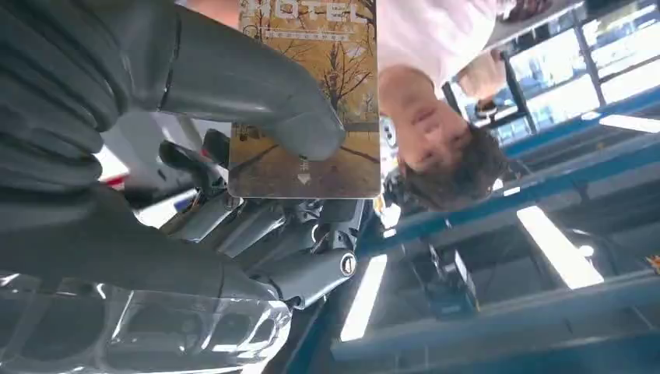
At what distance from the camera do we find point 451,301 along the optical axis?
6.530 ft
